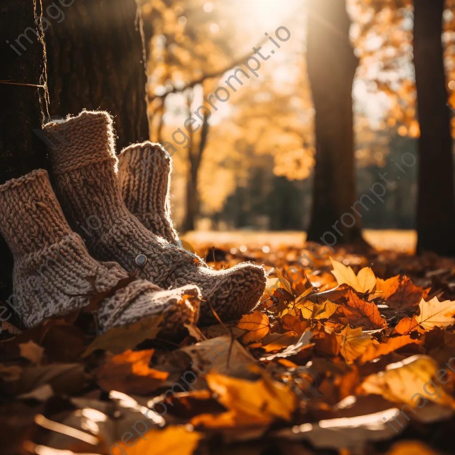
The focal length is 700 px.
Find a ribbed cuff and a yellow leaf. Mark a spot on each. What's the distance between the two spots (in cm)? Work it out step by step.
Ribbed cuff: pixel (145, 178), depth ~ 109.9 cm
Yellow leaf: pixel (247, 402), depth ~ 67.7 cm
Offset across the image ~ 28.9 cm
Depth offset = 109.9 - 67.7 = 42.2 cm
Distance = sqrt(offset across the image**2 + depth offset**2) = sqrt(28.9**2 + 42.2**2) = 51.1 cm
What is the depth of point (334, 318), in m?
0.999
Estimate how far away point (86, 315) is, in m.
0.893
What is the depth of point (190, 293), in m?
0.871
